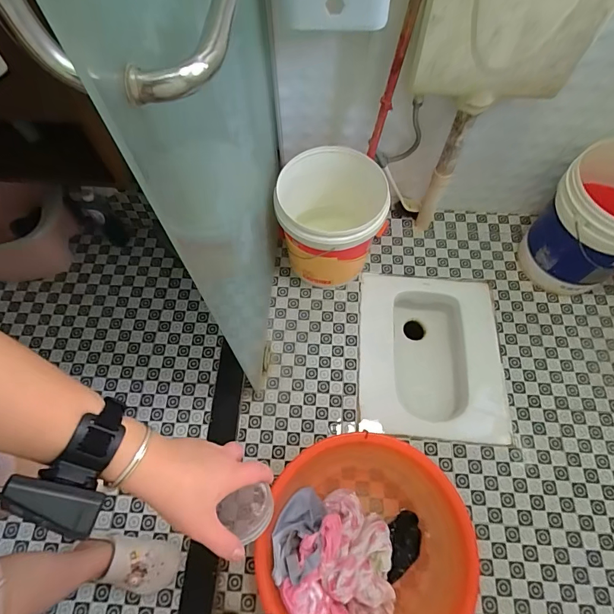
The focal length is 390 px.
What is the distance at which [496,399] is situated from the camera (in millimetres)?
1147

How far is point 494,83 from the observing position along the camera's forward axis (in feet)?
2.892

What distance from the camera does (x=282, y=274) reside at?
132.8 cm

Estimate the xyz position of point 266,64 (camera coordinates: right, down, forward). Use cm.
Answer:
(-9.7, -57.7, 93.4)

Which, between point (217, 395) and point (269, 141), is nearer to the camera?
point (269, 141)

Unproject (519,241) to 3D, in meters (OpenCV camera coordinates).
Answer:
(0.744, -0.229, 1.373)

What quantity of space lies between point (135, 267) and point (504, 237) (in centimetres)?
129.0

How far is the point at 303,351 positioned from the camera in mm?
1211

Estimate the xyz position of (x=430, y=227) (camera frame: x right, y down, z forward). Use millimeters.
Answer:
(441, -283, 1400)

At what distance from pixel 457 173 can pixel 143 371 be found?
45.44 inches

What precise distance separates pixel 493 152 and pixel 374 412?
883 mm

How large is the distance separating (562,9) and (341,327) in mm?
887

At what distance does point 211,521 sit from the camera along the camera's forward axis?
359 mm

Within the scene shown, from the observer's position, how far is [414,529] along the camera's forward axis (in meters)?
0.978

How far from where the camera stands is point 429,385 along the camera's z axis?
1.314 meters

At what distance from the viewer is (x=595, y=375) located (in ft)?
3.883

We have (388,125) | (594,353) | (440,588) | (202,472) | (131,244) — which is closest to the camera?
(202,472)

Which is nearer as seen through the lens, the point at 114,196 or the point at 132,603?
the point at 132,603

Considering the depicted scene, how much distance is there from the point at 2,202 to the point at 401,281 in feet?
4.567

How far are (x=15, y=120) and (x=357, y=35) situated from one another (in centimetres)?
73.1

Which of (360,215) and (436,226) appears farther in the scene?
(436,226)

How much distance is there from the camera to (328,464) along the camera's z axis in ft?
3.427

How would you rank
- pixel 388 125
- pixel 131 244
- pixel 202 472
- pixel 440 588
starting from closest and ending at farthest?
pixel 202 472
pixel 440 588
pixel 388 125
pixel 131 244
